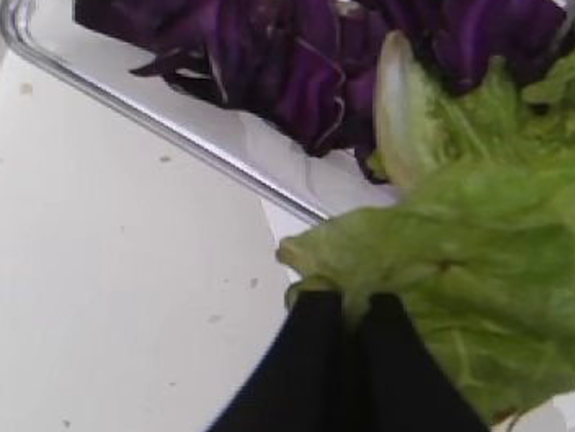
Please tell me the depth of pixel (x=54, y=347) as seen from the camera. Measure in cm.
25.6

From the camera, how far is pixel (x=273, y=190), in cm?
23.0

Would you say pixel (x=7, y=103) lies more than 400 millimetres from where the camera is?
No.

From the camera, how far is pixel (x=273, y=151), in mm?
227

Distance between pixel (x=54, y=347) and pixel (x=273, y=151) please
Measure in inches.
3.7

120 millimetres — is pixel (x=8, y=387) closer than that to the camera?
No.

